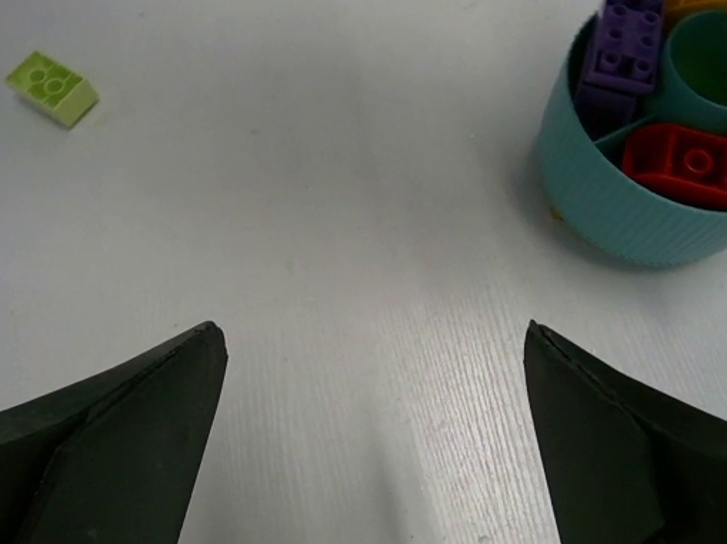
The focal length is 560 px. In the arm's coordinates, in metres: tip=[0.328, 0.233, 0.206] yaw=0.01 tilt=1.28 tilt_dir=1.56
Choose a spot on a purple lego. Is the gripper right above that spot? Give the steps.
Purple lego: pixel (623, 52)
Going straight down, the gripper lands at: (371, 427)
Gap right in the picture ≈ 0.124 m
Gap up in the picture ≈ 0.170 m
Picture right, in the arm's axes = (cos(yaw), sin(yaw)) = (cos(0.01), sin(0.01)) = (1.000, 0.010)
Picture up, in the arm's axes = (-sin(yaw), cos(yaw)) = (-0.010, 1.000)
Move = gap right × picture right + gap up × picture up = 0.124 × (1.000, 0.010) + 0.170 × (-0.010, 1.000) = (0.122, 0.171) m
New position = tip + move = (0.328, 0.233) + (0.122, 0.171) = (0.450, 0.404) m
Length of the move = √(0.122² + 0.171²) = 0.210 m
Lined up (within 0.02 m)? 0.210 ≥ 0.02, so no
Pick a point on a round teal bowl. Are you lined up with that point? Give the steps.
Round teal bowl: pixel (627, 220)
Going straight down, the gripper lands at: (371, 427)
Gap right in the picture ≈ 0.135 m
Gap up in the picture ≈ 0.100 m
Picture right, in the arm's axes = (cos(yaw), sin(yaw)) = (cos(0.01), sin(0.01)) = (1.000, 0.010)
Picture up, in the arm's axes = (-sin(yaw), cos(yaw)) = (-0.010, 1.000)
Move = gap right × picture right + gap up × picture up = 0.135 × (1.000, 0.010) + 0.100 × (-0.010, 1.000) = (0.134, 0.101) m
New position = tip + move = (0.328, 0.233) + (0.134, 0.101) = (0.462, 0.334) m
Length of the move = √(0.134² + 0.101²) = 0.168 m
Lined up (within 0.02 m)? 0.168 ≥ 0.02, so no
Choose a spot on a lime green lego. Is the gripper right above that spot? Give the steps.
Lime green lego: pixel (43, 82)
Going straight down, the gripper lands at: (371, 427)
Gap right in the picture ≈ -0.230 m
Gap up in the picture ≈ 0.224 m
Picture right, in the arm's axes = (cos(yaw), sin(yaw)) = (cos(0.01), sin(0.01)) = (1.000, 0.010)
Picture up, in the arm's axes = (-sin(yaw), cos(yaw)) = (-0.010, 1.000)
Move = gap right × picture right + gap up × picture up = -0.230 × (1.000, 0.010) + 0.224 × (-0.010, 1.000) = (-0.232, 0.222) m
New position = tip + move = (0.328, 0.233) + (-0.232, 0.222) = (0.096, 0.455) m
Length of the move = √((-0.232)² + 0.222²) = 0.321 m
Lined up (within 0.02 m)? 0.321 ≥ 0.02, so no
